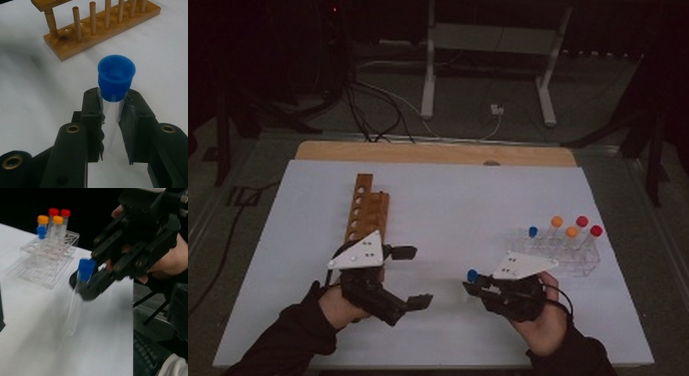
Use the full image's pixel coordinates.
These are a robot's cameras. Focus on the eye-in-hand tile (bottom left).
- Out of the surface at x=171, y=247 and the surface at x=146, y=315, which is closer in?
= surface at x=171, y=247
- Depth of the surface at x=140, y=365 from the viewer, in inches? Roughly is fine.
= 13
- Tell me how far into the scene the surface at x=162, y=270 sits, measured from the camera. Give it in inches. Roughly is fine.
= 10
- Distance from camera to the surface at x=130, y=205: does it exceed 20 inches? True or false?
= false
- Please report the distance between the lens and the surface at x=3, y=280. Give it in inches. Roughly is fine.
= 13
